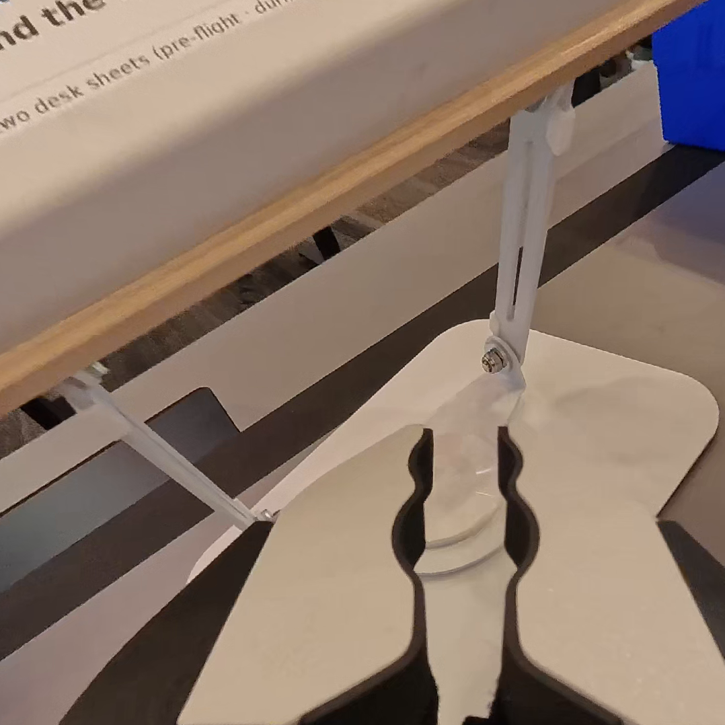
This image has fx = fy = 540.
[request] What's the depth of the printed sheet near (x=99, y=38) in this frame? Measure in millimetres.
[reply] 115 millimetres
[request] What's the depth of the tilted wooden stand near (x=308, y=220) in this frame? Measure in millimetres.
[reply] 119 millimetres
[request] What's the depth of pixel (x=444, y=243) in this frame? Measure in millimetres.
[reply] 426 millimetres
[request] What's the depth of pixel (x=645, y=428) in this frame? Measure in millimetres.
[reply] 220 millimetres
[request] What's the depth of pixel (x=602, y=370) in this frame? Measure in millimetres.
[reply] 258 millimetres
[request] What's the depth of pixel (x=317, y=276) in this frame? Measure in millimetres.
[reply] 460 millimetres
